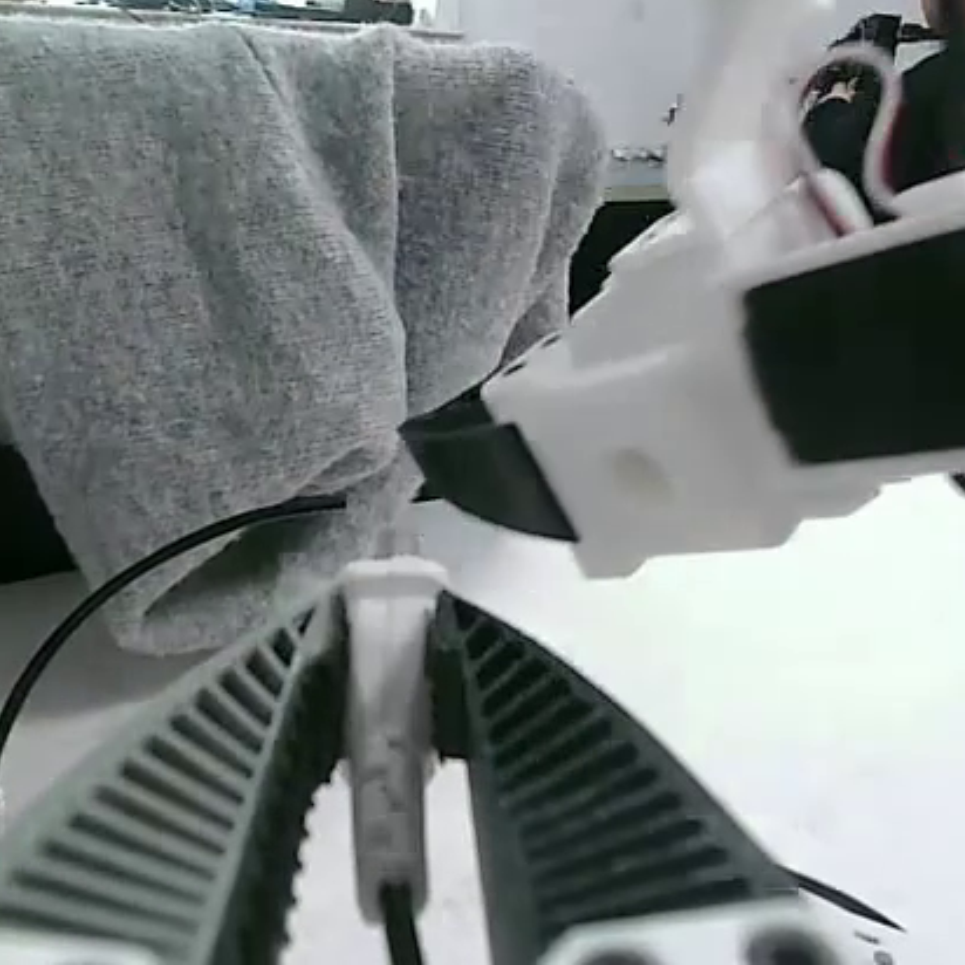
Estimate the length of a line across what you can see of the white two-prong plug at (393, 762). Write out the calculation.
Physical size ≈ 3.7 cm
Opposite edges: (393, 560), (393, 888)
Size in the image = 888 - 560 = 328 px
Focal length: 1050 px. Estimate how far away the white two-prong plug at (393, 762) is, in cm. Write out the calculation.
Depth = focal length × physical size / size in the image = 1050 × 3.7 / 328 = 11.8 cm
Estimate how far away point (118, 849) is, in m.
0.09
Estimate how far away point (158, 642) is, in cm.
39.1
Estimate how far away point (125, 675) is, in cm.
42.4
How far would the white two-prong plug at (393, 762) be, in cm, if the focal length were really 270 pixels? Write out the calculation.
Depth = focal length × physical size / size in the image = 270 × 3.7 / 328 = 3.0 cm
